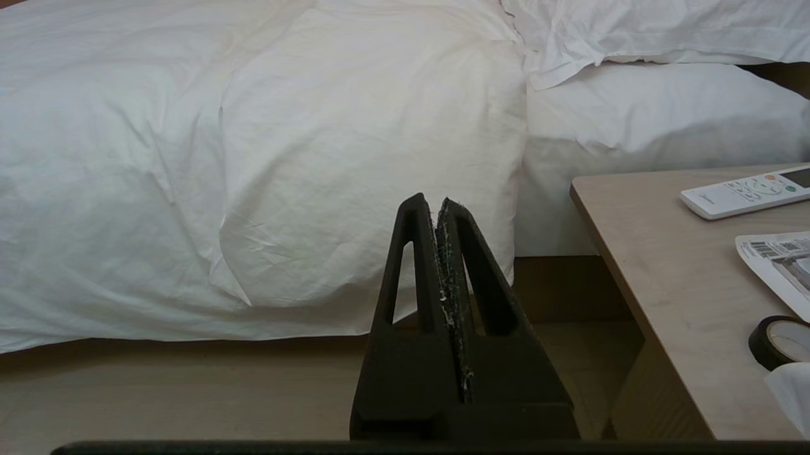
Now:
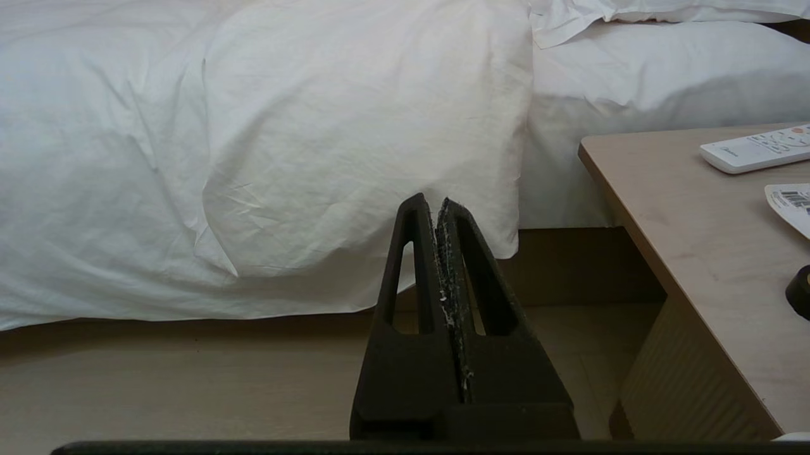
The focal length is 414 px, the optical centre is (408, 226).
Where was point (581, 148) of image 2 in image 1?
[572, 188]
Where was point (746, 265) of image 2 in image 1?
[716, 313]
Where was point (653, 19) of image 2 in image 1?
[641, 60]
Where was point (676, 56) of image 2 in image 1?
[661, 101]
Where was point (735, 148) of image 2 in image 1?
[712, 194]
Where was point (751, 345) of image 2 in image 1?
[715, 392]
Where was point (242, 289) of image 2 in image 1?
[253, 314]
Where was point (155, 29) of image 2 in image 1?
[170, 64]
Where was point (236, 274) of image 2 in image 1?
[250, 304]
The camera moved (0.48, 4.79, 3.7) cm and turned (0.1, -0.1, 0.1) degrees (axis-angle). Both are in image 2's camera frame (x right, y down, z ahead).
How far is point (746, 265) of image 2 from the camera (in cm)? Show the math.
Same point in image 1: (716, 313)
Lens distortion: small
Corrected for the turn = (716, 313) rotated by (-0.1, 0.1, -0.1) degrees = (717, 313)
Shift in y = 313 - 265 = 48 px
Pixels from centre = 313 - 226 = 87 px
Depth = (focal length * move down - pixels from centre * move ahead) / shift = (414 * 4.79 - 87 * 3.7) / 48 = (1983.06 - 321.9) / 48 = 1661.16 / 48 = 34.6 cm
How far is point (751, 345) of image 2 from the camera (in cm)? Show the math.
Same point in image 1: (715, 392)
Lens distortion: small
Corrected for the turn = (715, 392) rotated by (-0.1, 0.1, -0.1) degrees = (717, 393)
Shift in y = 393 - 345 = 48 px
Pixels from centre = 393 - 226 = 167 px
Depth = (focal length * move down - pixels from centre * move ahead) / shift = (414 * 4.79 - 167 * 3.7) / 48 = (1983.06 - 617.9) / 48 = 1365.16 / 48 = 28.4 cm
